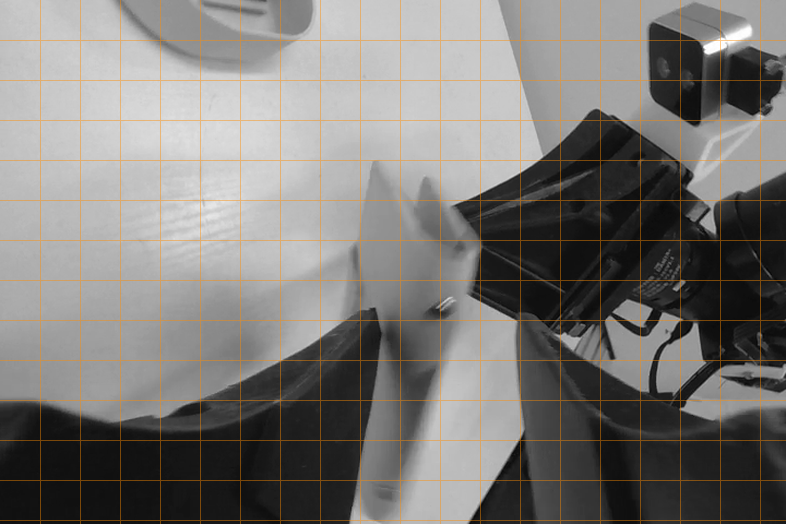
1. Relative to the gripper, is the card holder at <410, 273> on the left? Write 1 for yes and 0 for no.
1
